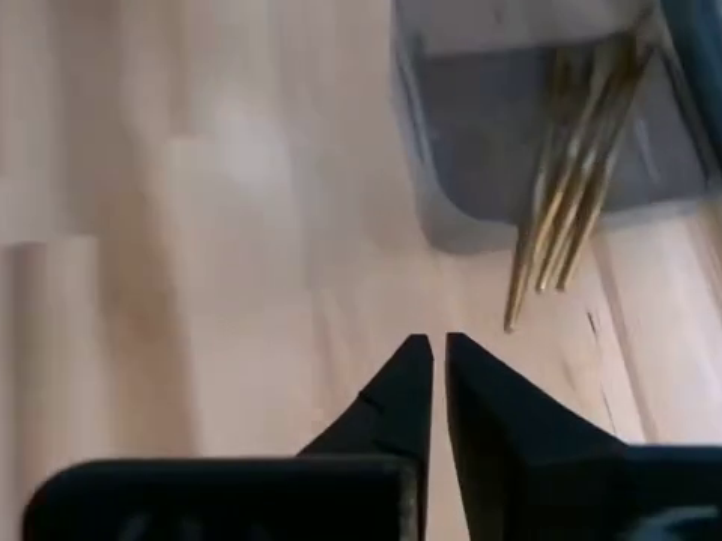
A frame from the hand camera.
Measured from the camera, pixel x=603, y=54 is 29.1 cm away.
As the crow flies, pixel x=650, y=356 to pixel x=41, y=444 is 31.2 cm.
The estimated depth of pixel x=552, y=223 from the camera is 26.8 cm.
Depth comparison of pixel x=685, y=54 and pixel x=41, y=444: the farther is pixel x=685, y=54.
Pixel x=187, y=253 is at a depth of 26.3 cm.
